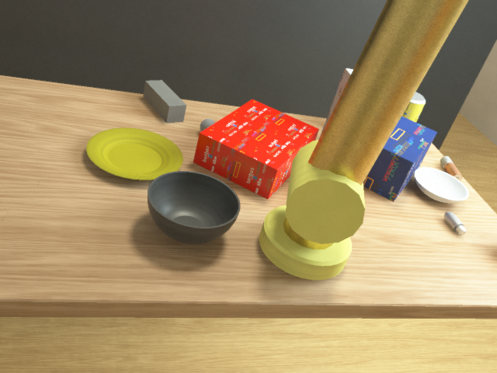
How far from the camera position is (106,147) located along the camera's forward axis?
2.769ft

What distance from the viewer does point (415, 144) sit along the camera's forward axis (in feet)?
3.126

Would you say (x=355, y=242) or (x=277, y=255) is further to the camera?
(x=355, y=242)

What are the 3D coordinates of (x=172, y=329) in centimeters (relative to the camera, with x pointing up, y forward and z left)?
(-46.8, 169.2, 25.1)

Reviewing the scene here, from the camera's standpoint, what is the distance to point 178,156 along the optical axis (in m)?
0.861

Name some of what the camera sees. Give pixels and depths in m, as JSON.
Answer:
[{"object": "bowl", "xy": [192, 206], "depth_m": 0.764}, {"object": "plate", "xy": [134, 153], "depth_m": 0.855}]

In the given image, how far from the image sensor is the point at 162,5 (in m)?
1.138

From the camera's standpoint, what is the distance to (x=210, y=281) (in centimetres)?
66.2

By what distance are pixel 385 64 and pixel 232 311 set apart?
13.73 inches

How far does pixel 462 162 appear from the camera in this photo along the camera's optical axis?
3327mm

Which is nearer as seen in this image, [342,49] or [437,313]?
[437,313]

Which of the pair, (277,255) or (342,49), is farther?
(342,49)

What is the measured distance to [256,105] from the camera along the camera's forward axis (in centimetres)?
99.2

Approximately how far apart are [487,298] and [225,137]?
476 mm

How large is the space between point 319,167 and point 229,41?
660 mm

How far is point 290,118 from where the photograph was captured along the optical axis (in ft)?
3.215

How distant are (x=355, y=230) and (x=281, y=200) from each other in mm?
209

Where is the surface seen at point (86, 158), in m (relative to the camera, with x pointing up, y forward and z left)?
(0.044, 0.816, 0.257)
